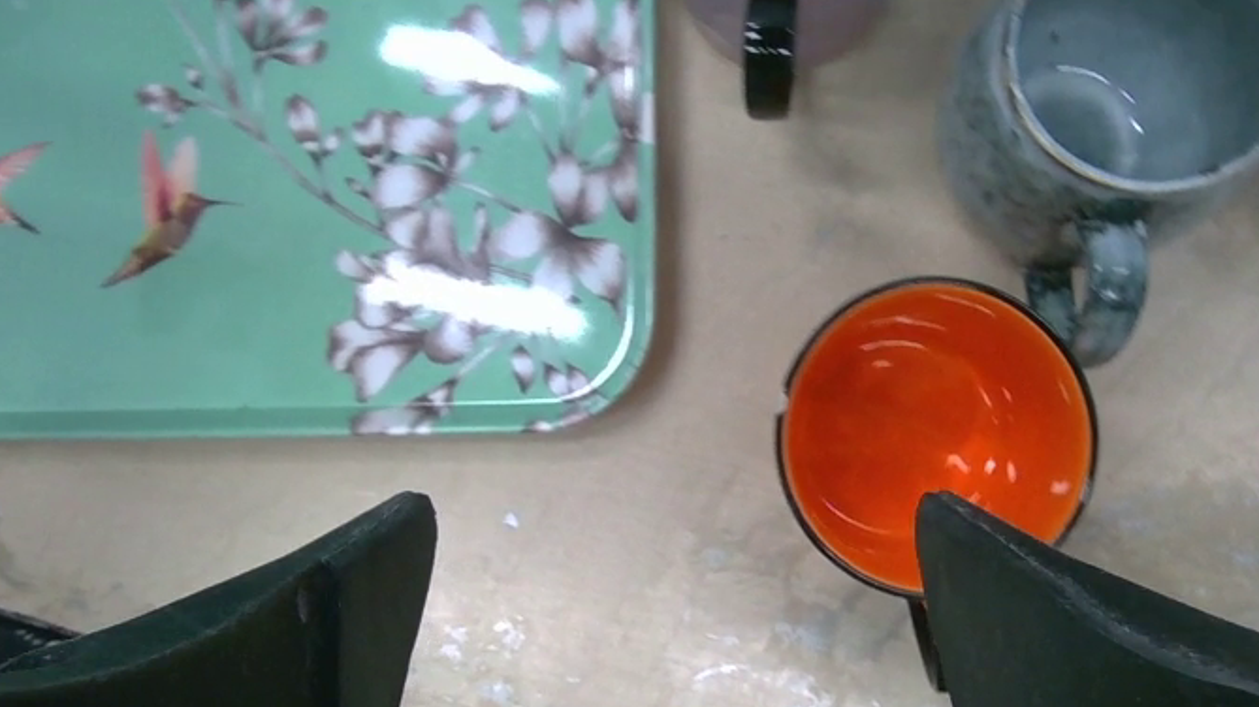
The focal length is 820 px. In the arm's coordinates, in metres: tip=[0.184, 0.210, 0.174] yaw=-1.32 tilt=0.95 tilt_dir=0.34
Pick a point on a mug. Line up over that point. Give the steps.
Mug: pixel (1124, 93)
Spot straight below the gripper: (738, 483)
Error right in the picture ≈ 0.140 m
Error up in the picture ≈ 0.139 m
Picture right, in the arm's axes = (cos(yaw), sin(yaw)) = (cos(-1.32), sin(-1.32)) = (0.248, -0.969)
Picture up, in the arm's axes = (-sin(yaw), cos(yaw)) = (0.969, 0.248)
Move = error right × picture right + error up × picture up = 0.140 × (0.248, -0.969) + 0.139 × (0.969, 0.248) = (0.169, -0.101) m
Goal = tip + move = (0.184, 0.210) + (0.169, -0.101) = (0.353, 0.109) m
Distance to move = √(0.169² + (-0.101)²) = 0.197 m
Lined up before moving (within 0.02 m)? 0.197 ≥ 0.02, so no
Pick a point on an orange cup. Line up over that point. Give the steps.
Orange cup: pixel (936, 388)
Spot straight below the gripper: (738, 483)
Error right in the picture ≈ 0.074 m
Error up in the picture ≈ 0.036 m
Picture right, in the arm's axes = (cos(yaw), sin(yaw)) = (cos(-1.32), sin(-1.32)) = (0.248, -0.969)
Picture up, in the arm's axes = (-sin(yaw), cos(yaw)) = (0.969, 0.248)
Move = error right × picture right + error up × picture up = 0.074 × (0.248, -0.969) + 0.036 × (0.969, 0.248) = (0.053, -0.063) m
Goal = tip + move = (0.184, 0.210) + (0.053, -0.063) = (0.237, 0.147) m
Distance to move = √(0.053² + (-0.063)²) = 0.082 m
Lined up before moving (within 0.02 m)? 0.082 ≥ 0.02, so no
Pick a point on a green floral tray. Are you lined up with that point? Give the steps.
Green floral tray: pixel (260, 213)
Spot straight below the gripper: (738, 483)
Error right in the picture ≈ -0.194 m
Error up in the picture ≈ 0.112 m
Picture right, in the arm's axes = (cos(yaw), sin(yaw)) = (cos(-1.32), sin(-1.32)) = (0.248, -0.969)
Picture up, in the arm's axes = (-sin(yaw), cos(yaw)) = (0.969, 0.248)
Move = error right × picture right + error up × picture up = -0.194 × (0.248, -0.969) + 0.112 × (0.969, 0.248) = (0.060, 0.216) m
Goal = tip + move = (0.184, 0.210) + (0.060, 0.216) = (0.244, 0.426) m
Distance to move = √(0.060² + 0.216²) = 0.224 m
Lined up (within 0.02 m)? 0.224 ≥ 0.02, so no
